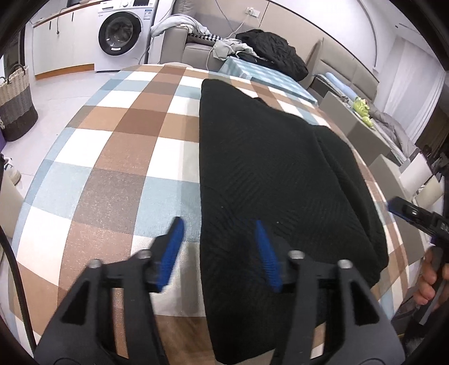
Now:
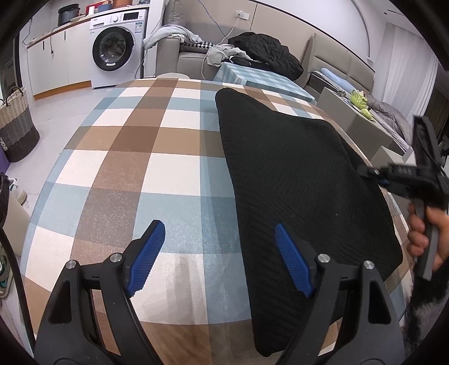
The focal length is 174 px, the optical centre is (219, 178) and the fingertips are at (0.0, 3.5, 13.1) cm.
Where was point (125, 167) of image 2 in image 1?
[130, 149]
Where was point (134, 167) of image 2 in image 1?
[139, 149]
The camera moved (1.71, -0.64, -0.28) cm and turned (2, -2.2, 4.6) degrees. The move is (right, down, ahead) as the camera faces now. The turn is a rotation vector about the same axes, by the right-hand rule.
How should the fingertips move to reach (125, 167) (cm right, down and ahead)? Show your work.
Same point in image 1: (130, 149)
Lens distortion: too large to triangulate
Depth by eye ≈ 21.1 cm
Right of the camera ≈ -12.7 cm
Down from the camera ≈ -1.5 cm
Offset = (right, down, depth) - fingertips = (-12.7, -1.5, 21.1) - (0.0, 3.5, 13.1) = (-12.7, -5.0, 8.0) cm
Between the fingers? no
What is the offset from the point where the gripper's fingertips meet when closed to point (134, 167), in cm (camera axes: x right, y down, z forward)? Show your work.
Same point in image 1: (139, 149)
Lens distortion: too large to triangulate
Depth by eye ≈ 21.4 cm
Right of the camera ≈ -11.4 cm
Down from the camera ≈ -1.5 cm
Offset = (right, down, depth) - fingertips = (-11.4, -1.5, 21.4) - (0.0, 3.5, 13.1) = (-11.4, -5.0, 8.3) cm
Between the fingers? no
